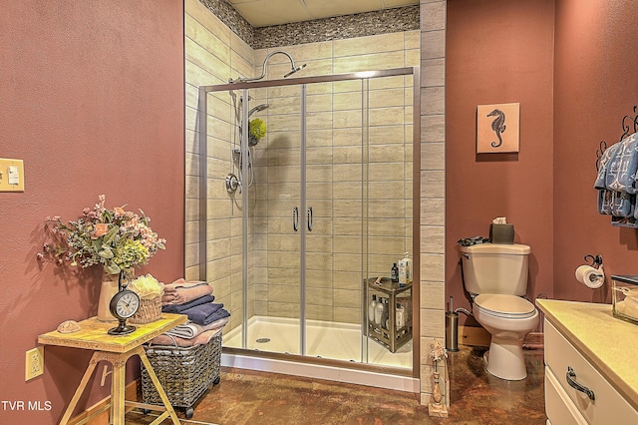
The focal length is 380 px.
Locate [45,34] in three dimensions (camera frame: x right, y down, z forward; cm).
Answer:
(-120, -78, 168)

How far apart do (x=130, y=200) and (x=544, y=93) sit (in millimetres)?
3151

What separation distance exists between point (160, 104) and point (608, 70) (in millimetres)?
2653

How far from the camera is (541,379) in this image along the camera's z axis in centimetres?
258

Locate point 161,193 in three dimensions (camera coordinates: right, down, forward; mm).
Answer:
(-1007, -125, 2455)

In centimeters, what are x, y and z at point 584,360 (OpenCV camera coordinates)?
(79, 44, 114)

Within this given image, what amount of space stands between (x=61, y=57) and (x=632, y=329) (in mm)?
2539

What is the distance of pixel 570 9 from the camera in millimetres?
2719

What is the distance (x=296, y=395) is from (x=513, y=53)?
306 cm

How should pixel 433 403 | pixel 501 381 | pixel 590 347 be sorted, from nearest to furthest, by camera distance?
pixel 590 347 < pixel 433 403 < pixel 501 381

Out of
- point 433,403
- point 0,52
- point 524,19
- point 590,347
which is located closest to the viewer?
point 590,347

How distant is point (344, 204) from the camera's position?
2.87 m

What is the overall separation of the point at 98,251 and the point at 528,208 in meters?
3.05

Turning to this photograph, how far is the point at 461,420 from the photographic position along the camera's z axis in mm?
2088

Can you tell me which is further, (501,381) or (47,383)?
(501,381)

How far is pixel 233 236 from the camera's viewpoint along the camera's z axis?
9.68ft

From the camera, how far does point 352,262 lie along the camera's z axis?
9.51 ft

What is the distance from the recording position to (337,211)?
2.89 meters

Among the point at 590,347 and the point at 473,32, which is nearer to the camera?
the point at 590,347

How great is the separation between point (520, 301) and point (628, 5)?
1.84 metres

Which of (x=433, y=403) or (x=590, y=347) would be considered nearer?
(x=590, y=347)

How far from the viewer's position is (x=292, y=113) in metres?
2.89

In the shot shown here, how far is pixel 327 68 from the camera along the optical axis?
11.8ft
